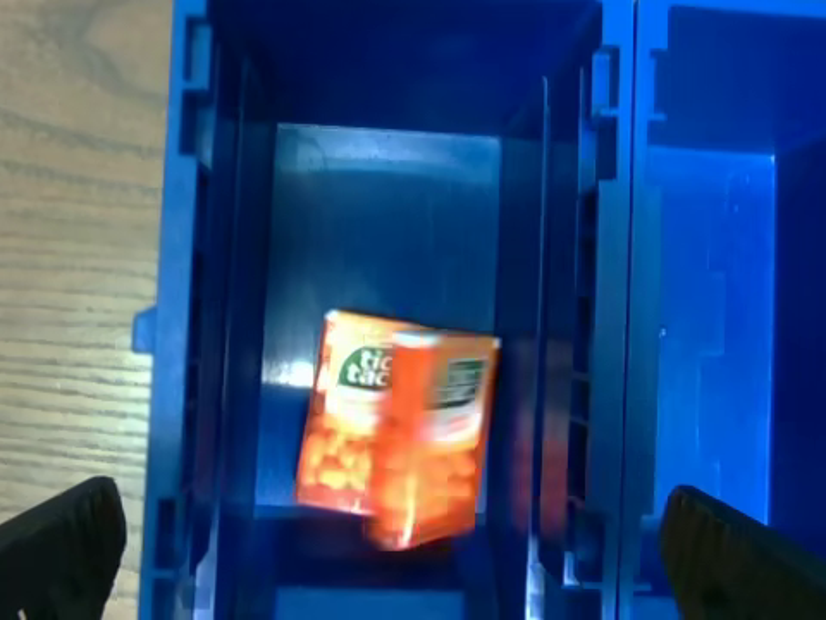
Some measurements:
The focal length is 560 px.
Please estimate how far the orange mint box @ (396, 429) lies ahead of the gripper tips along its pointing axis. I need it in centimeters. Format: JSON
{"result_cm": 6.2}
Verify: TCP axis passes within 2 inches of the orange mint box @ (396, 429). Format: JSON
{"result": true}
